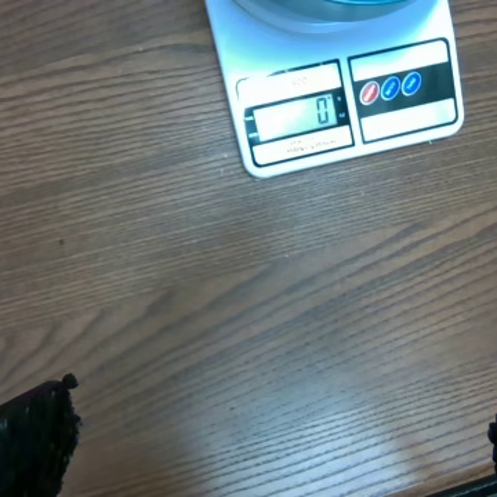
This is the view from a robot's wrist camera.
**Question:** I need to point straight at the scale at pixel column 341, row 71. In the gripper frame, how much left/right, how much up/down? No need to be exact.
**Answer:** Right by 0.03 metres and up by 0.05 metres

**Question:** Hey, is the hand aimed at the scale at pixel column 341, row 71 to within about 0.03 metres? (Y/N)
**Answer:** N

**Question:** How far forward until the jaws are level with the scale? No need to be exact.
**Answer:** Approximately 0.24 metres

